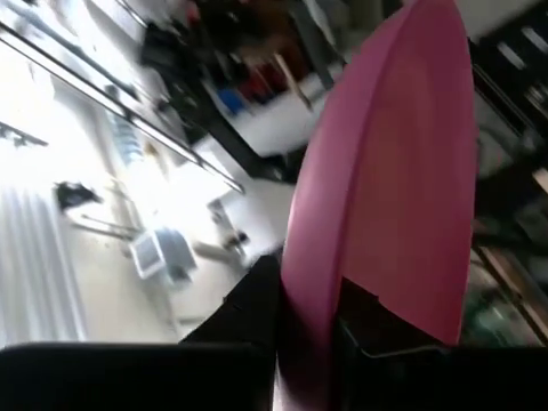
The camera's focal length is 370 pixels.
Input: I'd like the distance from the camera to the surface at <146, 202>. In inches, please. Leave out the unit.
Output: 123.2
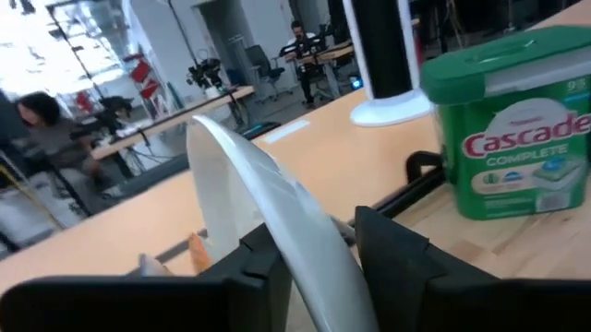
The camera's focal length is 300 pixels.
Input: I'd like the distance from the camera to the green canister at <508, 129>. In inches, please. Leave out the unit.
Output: 12.4
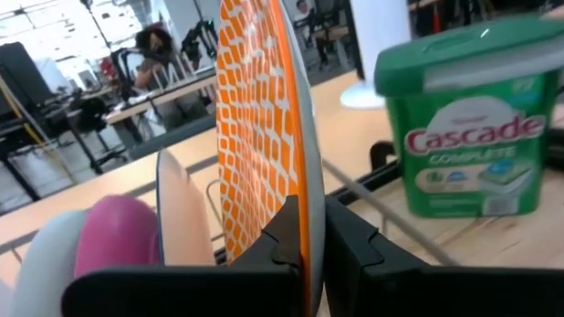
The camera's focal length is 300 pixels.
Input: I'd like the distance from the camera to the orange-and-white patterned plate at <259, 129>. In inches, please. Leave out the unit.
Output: 6.0
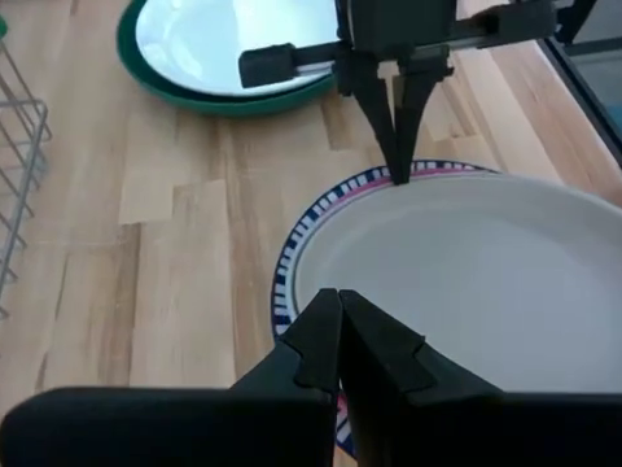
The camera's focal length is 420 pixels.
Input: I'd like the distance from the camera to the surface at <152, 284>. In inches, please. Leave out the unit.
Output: 11.9
